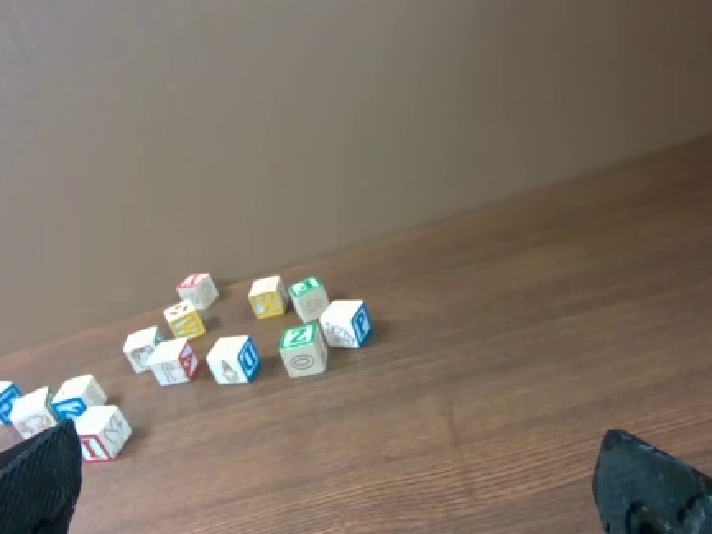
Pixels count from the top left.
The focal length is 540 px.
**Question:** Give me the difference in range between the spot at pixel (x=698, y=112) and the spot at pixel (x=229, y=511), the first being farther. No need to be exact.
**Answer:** About 12 inches.

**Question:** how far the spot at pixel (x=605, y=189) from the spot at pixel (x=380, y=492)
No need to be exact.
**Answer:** About 17 inches.

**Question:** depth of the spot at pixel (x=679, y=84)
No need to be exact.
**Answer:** About 24 inches.

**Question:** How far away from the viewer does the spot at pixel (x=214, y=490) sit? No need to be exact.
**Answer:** About 14 inches.

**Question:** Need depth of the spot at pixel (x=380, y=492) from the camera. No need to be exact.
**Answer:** About 12 inches.

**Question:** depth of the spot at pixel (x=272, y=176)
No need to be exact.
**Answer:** About 23 inches.

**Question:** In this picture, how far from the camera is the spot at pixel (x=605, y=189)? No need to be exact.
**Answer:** About 23 inches.

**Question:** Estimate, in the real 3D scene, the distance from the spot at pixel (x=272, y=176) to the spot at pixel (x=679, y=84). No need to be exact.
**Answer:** About 19 inches.

